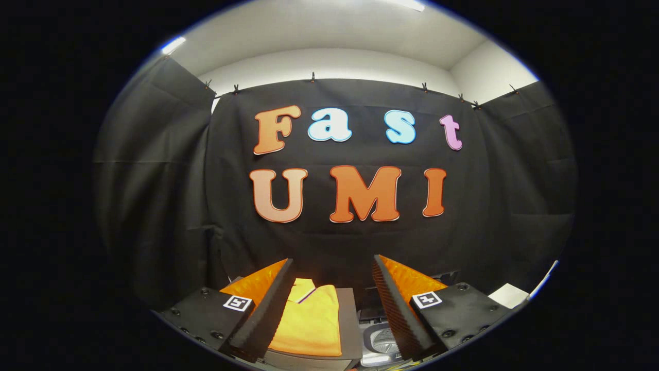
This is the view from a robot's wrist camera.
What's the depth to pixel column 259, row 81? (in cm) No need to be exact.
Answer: 89 cm.
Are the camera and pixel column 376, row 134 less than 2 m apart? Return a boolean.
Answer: True
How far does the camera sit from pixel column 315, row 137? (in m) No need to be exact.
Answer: 0.87 m.
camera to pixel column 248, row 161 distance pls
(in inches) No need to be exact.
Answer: 34 in.
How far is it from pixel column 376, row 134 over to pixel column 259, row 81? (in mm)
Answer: 981 mm.
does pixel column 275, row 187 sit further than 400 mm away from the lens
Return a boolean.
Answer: True
